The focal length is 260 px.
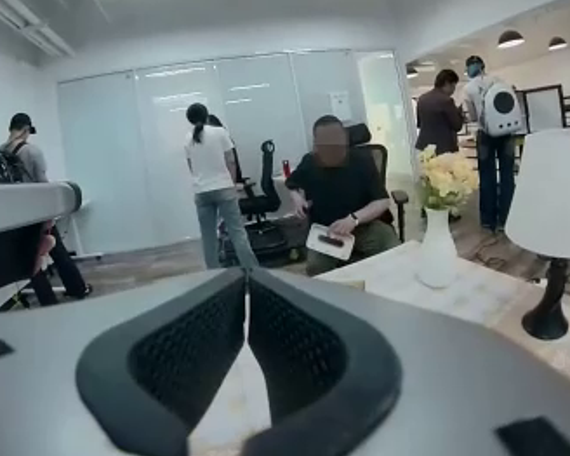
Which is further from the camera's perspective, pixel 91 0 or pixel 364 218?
pixel 91 0

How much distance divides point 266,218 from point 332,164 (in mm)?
2271

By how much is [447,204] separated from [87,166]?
3.681 meters

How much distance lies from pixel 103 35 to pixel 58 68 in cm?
77.0

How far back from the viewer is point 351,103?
11.620ft

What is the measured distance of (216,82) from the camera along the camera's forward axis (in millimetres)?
2919

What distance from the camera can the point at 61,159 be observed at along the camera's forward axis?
8.695 feet

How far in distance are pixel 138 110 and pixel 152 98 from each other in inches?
9.45

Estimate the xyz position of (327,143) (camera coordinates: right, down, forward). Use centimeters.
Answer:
(22.8, -42.5, 131.1)

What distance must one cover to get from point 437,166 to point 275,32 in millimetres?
3484

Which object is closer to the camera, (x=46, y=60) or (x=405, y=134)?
(x=46, y=60)

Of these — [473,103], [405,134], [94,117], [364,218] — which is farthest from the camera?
[405,134]

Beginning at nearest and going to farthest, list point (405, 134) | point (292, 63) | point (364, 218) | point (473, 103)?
point (364, 218) → point (473, 103) → point (292, 63) → point (405, 134)

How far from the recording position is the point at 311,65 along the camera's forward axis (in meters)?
3.210

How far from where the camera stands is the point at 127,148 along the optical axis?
2860 millimetres

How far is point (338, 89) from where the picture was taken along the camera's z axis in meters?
3.423

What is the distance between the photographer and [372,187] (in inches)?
55.38

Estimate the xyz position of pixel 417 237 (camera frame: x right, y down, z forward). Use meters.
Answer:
(1.310, 0.143, 2.582)

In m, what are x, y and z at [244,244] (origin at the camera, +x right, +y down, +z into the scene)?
(-0.341, 0.146, 2.263)

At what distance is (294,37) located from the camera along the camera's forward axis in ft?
9.908

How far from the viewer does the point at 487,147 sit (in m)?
1.968

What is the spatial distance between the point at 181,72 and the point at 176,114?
1.840ft

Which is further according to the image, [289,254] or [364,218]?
[289,254]
